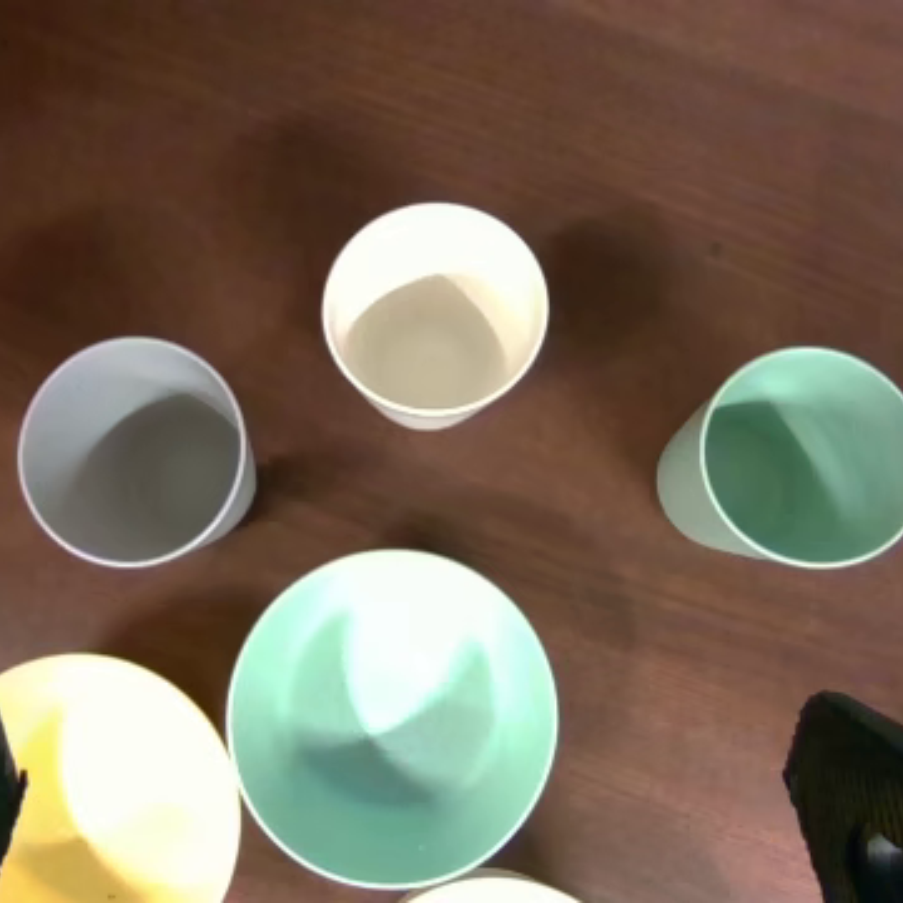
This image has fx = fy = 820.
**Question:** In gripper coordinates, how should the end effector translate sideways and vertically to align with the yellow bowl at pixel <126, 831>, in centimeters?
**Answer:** Left: 11.6 centimeters, down: 21.2 centimeters

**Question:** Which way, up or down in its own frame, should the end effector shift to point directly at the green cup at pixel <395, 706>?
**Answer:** Down

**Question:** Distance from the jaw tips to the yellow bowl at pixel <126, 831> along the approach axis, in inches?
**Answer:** Approximately 6.2 inches

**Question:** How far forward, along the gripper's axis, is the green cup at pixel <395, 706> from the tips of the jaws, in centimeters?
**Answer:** Approximately 18.8 centimeters

